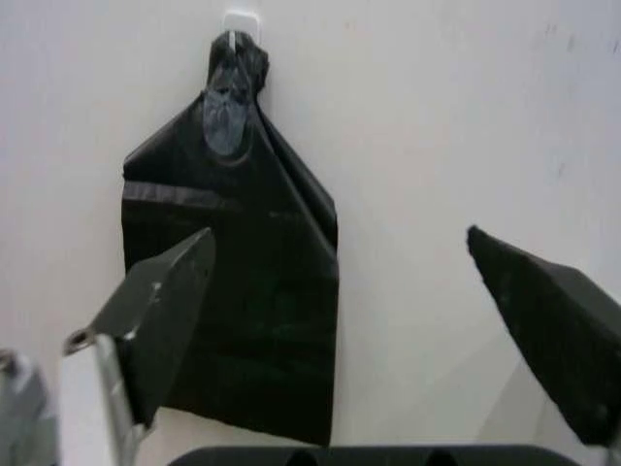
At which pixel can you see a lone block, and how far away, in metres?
This photo doesn't show any lone block.

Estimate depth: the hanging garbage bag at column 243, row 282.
It's roughly 0.446 m from the lens.

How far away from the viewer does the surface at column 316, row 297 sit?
It's 0.440 m away.

